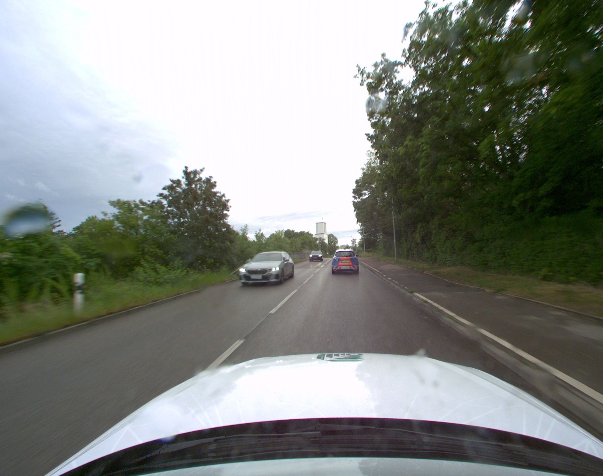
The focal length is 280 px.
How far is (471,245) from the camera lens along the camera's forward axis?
41.1 feet

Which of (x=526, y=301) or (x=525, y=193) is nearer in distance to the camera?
(x=526, y=301)

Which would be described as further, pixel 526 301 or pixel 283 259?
pixel 283 259

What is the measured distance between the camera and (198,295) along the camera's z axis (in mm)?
10439

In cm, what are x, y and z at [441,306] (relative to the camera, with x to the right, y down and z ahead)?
(337, 160, 631)

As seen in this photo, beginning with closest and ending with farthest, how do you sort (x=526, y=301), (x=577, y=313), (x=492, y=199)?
(x=577, y=313) → (x=526, y=301) → (x=492, y=199)

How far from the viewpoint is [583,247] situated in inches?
259

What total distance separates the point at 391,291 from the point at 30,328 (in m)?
9.03

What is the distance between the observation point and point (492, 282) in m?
8.67

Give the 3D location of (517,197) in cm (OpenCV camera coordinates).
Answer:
(775, -142, 922)

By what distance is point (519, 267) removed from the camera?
9232 millimetres

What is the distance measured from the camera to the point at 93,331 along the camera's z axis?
6.28 m

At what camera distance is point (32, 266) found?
41.6ft

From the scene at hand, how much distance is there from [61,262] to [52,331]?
21.5 feet

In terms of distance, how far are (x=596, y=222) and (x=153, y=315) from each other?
12081 millimetres

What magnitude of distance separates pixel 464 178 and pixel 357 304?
36.9 feet

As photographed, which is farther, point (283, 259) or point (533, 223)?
point (283, 259)

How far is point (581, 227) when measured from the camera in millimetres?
7311

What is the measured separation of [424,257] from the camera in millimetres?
20465

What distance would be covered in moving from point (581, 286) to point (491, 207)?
7.76 m

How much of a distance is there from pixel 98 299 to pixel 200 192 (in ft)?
35.2

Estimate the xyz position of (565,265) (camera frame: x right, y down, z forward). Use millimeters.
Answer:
(7547, 762, 7128)

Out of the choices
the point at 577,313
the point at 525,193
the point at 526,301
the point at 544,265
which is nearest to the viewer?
the point at 577,313
